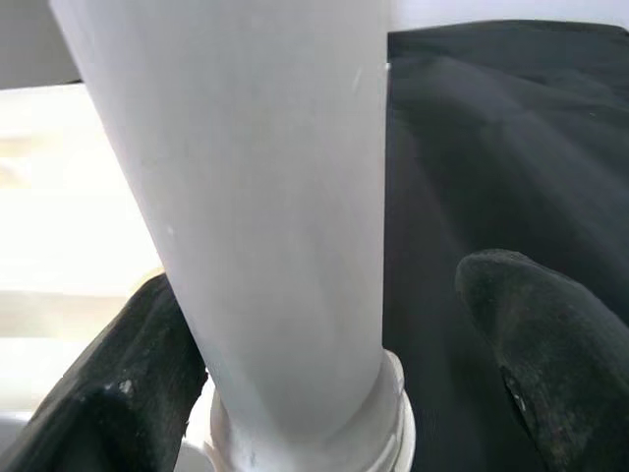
The estimated depth of the spot at pixel (290, 417) from the camera is 0.07 m.
From where the picture was taken, the spot at pixel (582, 435) is about 0.06 m away.
From where the picture was taken, the spot at pixel (326, 299) is about 0.06 m away.
The spot at pixel (373, 291) lies at roughly 0.07 m from the camera.
The camera's distance to the spot at pixel (382, 383) comes out to 0.08 m.
In the real scene, the spot at pixel (182, 311) and the spot at pixel (582, 435) are separated by 0.07 m, point to point.
